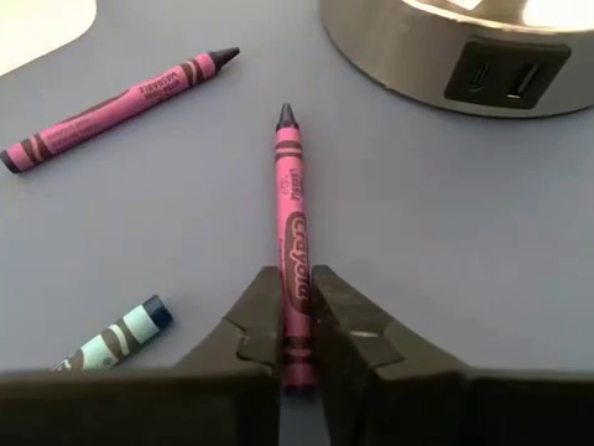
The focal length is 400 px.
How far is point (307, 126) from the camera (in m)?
0.14
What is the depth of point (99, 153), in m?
0.14
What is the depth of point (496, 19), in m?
0.11
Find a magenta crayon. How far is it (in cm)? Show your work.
Position in the image: (152, 92)
Opposite edges: (6, 164), (238, 48)
Apparent span = sqrt((238 - 6)**2 + (164 - 48)**2) = 259 px
Real span ~ 9.1 cm
Distance from the camera = focal length * real span / apparent span = 400 * 9.1 / 259 = 14.1 cm
